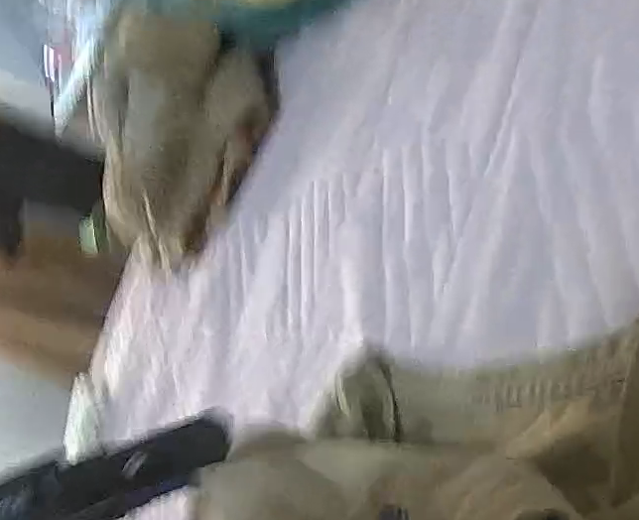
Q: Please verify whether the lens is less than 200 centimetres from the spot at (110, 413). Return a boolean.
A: True
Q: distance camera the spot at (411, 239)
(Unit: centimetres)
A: Approximately 39.9 centimetres.
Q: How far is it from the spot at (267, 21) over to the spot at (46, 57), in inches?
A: Approximately 52.3 inches.
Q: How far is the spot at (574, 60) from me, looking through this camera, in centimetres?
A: Approximately 33.6 centimetres.
